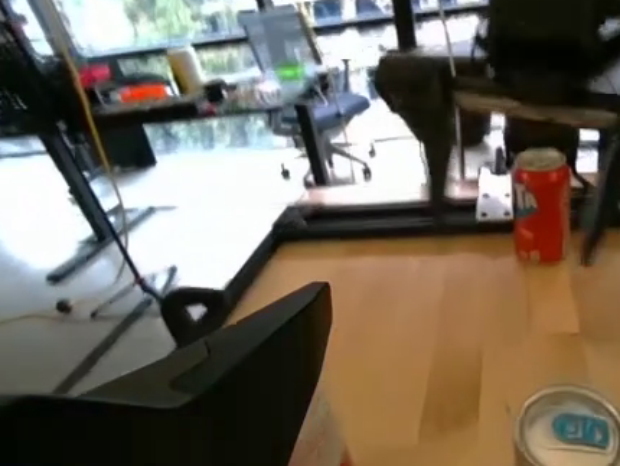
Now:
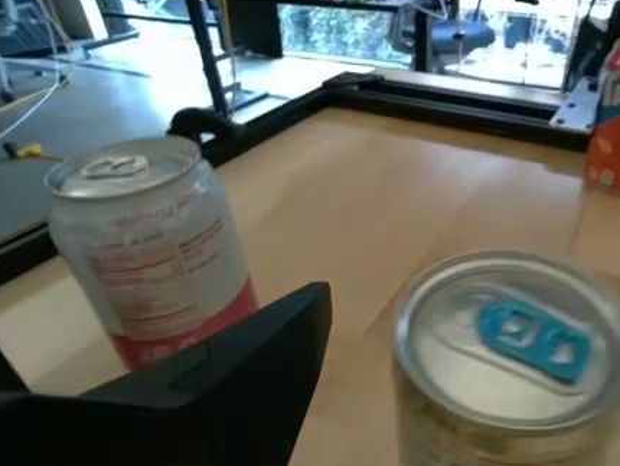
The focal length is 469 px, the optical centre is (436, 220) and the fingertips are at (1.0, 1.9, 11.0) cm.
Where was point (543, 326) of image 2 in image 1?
[583, 423]
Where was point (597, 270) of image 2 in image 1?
[554, 333]
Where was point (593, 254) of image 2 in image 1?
[546, 320]
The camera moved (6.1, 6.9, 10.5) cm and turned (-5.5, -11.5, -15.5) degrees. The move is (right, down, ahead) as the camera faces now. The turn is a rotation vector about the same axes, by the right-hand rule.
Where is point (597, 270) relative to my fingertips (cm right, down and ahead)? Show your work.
Same point in image 1: (554, 333)
Lens distortion: small
Corrected for the turn = (554, 333) rotated by (5.5, 11.5, 15.5) degrees = (625, 334)
Parallax in y = 334 - 270 = 64 px
Pixels from centre = 334 - 220 = 114 px
Depth = (focal length · move down - pixels from centre · move ahead) / parallax = (469 · 6.9 - 114 · 10.5) / 64 = (3236.1 - 1197) / 64 = 2039.1 / 64 = 31.9 cm
Right of the camera = (x - centre x) · depth / focal length = (597 - 436) · 31.9 / 469 = 11.0 cm
Down from the camera = (y - centre y) · depth / focal length = (270 - 220) · 31.9 / 469 = 3.4 cm
From the fingertips = (right, down, depth) - fingertips = (11.0, 3.4, 31.9) - (1.0, 1.9, 11.0) = (10.0, 1.5, 20.9) cm
Between the fingers? no
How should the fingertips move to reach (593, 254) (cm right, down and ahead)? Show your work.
Same point in image 1: (546, 320)
Lens distortion: small
Corrected for the turn = (546, 320) rotated by (5.5, 11.5, 15.5) degrees = (620, 319)
Parallax in y = 319 - 254 = 65 px
Pixels from centre = 319 - 220 = 99 px
Depth = (focal length · move down - pixels from centre · move ahead) / parallax = (469 · 6.9 - 99 · 10.5) / 65 = (3236.1 - 1039.5) / 65 = 2196.6 / 65 = 33.8 cm
Right of the camera = (x - centre x) · depth / focal length = (593 - 436) · 33.8 / 469 = 11.3 cm
Down from the camera = (y - centre y) · depth / focal length = (254 - 220) · 33.8 / 469 = 2.5 cm
From the fingertips = (right, down, depth) - fingertips = (11.3, 2.5, 33.8) - (1.0, 1.9, 11.0) = (10.3, 0.6, 22.8) cm
Between the fingers? no
